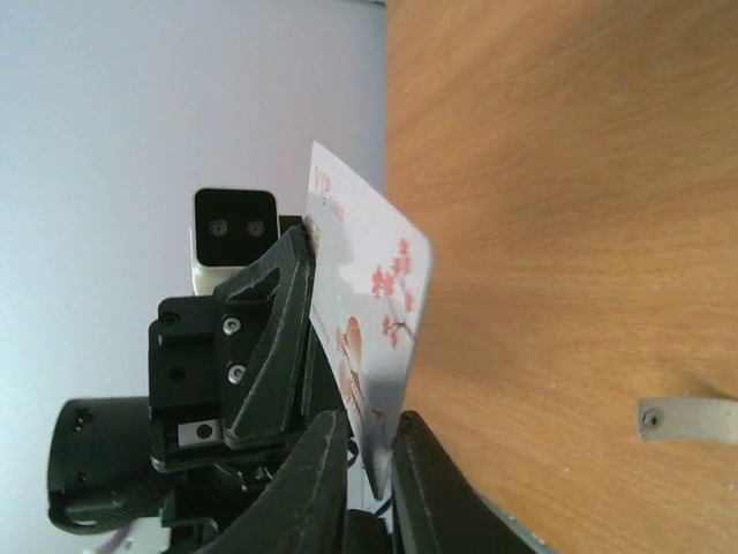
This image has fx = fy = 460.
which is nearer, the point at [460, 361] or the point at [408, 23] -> the point at [460, 361]
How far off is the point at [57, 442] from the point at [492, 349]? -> approx. 0.337 meters
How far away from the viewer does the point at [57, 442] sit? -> approx. 0.218 meters
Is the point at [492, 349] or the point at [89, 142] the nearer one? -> the point at [492, 349]
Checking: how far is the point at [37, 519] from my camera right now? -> approx. 0.604 meters
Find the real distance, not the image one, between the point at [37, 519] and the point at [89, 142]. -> approx. 0.518 meters
